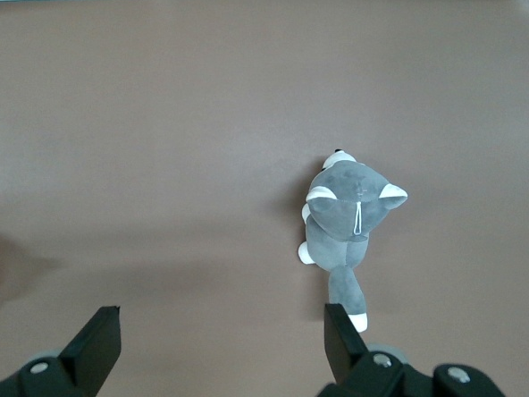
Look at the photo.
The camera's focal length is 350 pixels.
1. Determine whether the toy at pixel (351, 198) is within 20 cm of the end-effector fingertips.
No
